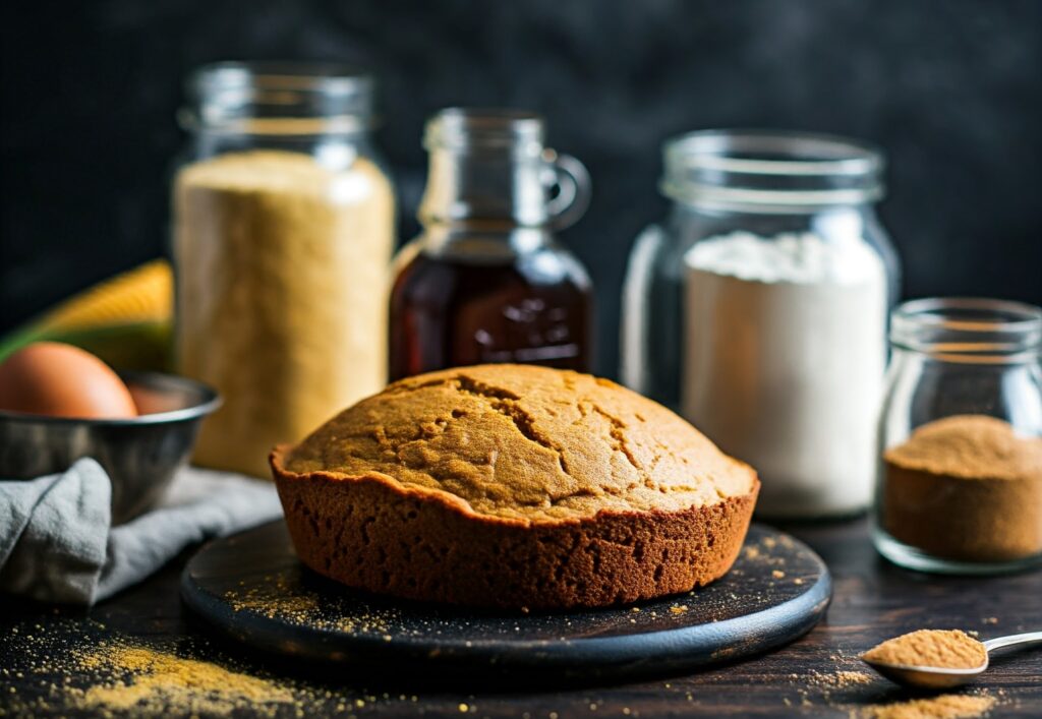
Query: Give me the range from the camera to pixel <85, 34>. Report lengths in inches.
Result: I'd say 48.7 in.
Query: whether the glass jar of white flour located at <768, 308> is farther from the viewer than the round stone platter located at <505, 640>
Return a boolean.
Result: True
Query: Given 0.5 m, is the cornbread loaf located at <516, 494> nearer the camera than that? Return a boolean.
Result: False
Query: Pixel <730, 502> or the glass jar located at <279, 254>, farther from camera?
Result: The glass jar located at <279, 254> sits farther back.
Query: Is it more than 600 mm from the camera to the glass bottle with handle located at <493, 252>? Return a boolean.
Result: True
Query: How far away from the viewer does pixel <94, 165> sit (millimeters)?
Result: Approximately 1269 mm.
